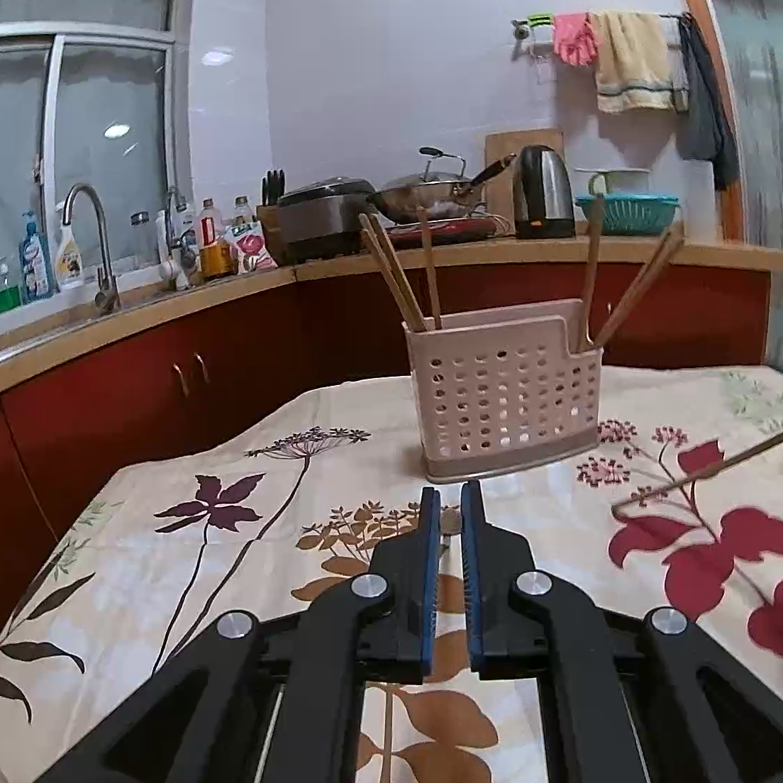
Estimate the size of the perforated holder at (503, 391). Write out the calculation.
Physical span ≈ 16.0 cm
Edges: (498, 308), (522, 468)
Span in pixels = √((522 − 498)² + (468 − 308)²) = 162 px
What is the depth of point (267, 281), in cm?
96.5
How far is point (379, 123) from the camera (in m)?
1.370
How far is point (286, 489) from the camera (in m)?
0.419
